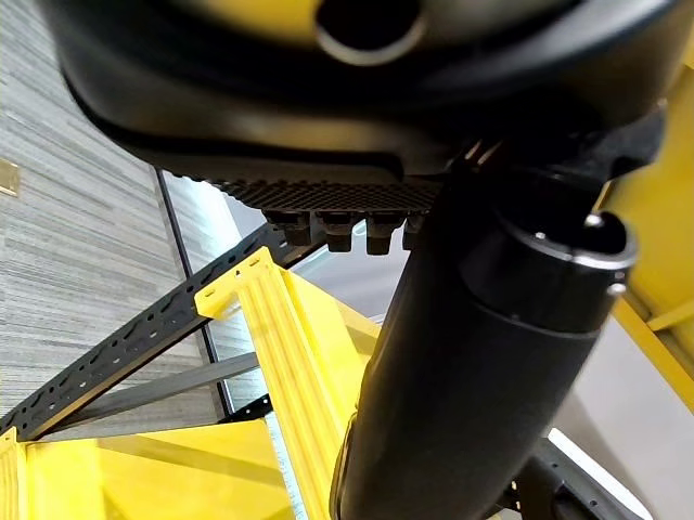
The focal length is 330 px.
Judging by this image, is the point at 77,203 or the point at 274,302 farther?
the point at 77,203

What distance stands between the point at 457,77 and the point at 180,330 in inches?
14.35

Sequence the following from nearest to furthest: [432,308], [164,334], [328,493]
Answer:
[432,308] < [328,493] < [164,334]

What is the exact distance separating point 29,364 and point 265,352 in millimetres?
675

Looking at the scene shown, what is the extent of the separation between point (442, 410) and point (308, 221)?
8.5cm

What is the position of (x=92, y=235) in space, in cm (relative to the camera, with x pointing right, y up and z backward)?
(-71.5, 9.9, -87.4)

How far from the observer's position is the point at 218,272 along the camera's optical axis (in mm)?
335

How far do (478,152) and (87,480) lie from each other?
0.617 meters

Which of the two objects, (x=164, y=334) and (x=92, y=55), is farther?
(x=164, y=334)

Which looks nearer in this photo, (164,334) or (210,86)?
(210,86)

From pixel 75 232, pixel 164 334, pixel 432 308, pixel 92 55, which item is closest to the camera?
pixel 92 55

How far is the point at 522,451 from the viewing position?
0.069 m

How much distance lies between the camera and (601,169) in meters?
0.051

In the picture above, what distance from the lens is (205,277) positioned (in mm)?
340

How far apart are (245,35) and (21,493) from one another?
1.931 ft

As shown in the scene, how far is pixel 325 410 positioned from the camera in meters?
0.246

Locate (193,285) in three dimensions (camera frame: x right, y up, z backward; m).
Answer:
(-0.176, -0.013, -0.343)

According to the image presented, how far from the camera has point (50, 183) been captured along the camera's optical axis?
842 mm

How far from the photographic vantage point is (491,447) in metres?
0.070

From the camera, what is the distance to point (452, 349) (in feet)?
0.205

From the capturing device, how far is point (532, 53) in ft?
0.130

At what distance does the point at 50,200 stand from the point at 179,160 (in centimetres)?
108.9

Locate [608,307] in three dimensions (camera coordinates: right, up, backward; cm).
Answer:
(4.1, -0.6, -5.5)
